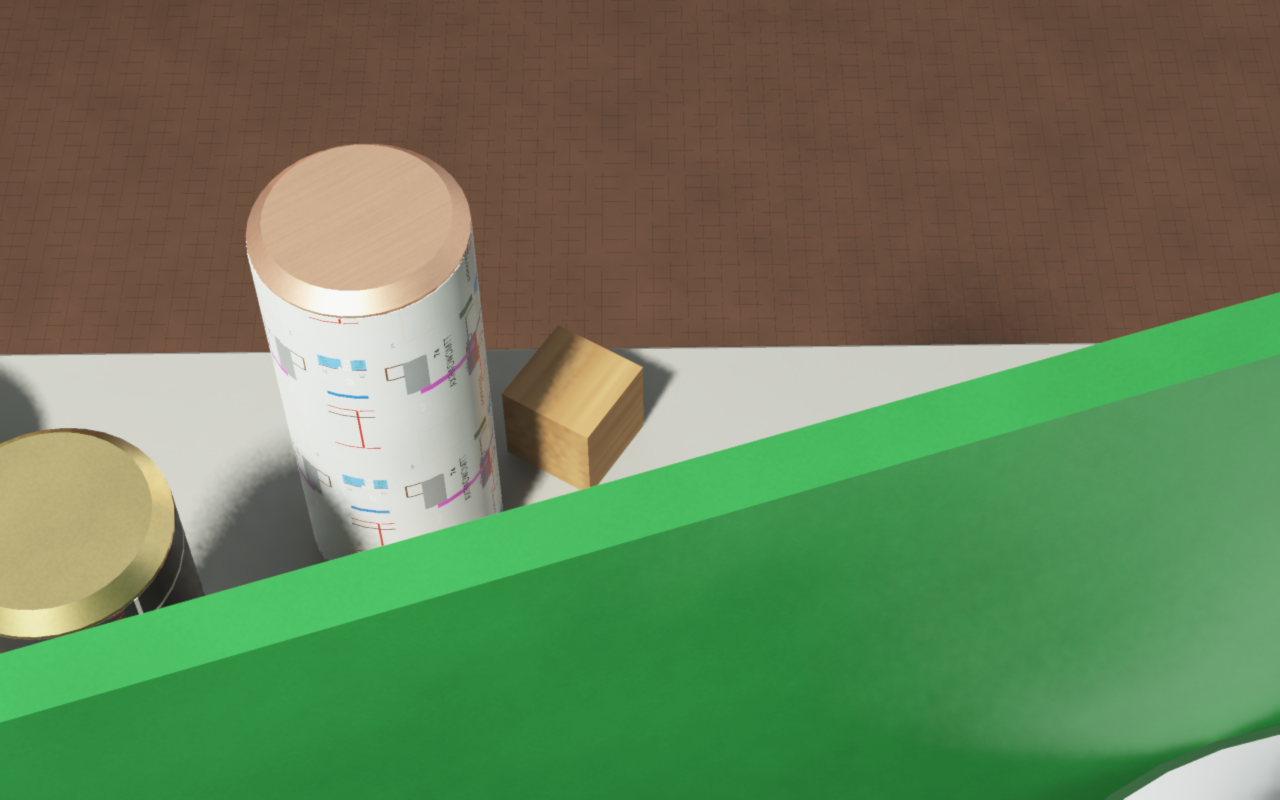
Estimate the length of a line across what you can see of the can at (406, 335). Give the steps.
Actual size ≈ 5.2 cm
Edge pixels: (274, 367), (481, 318)
Size in pixels = sqrt((481 - 274)^2 + (367 - 318)^2) = 213 px
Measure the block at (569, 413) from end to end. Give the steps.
Actual size ≈ 3.9 cm
Edge pixels: (541, 469), (604, 349)
Size in pixels = sqrt((604 - 541)^2 + (469 - 349)^2) = 136 px
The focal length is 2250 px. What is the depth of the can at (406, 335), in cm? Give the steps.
Depth = focal length * actual size / size in pixels = 2250 * 5.2 / 213 = 54.9 cm
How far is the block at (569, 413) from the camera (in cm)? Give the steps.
Depth = focal length * actual size / size in pixels = 2250 * 3.9 / 136 = 64.5 cm
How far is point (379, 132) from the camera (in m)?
1.857
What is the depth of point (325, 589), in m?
0.367
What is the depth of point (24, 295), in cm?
176.0
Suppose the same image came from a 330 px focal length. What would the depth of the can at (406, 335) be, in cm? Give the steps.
Depth = focal length * actual size / size in pixels = 330 * 5.2 / 213 = 8.1 cm
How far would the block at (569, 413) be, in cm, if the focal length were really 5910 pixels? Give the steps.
Depth = focal length * actual size / size in pixels = 5910 * 3.9 / 136 = 169.5 cm
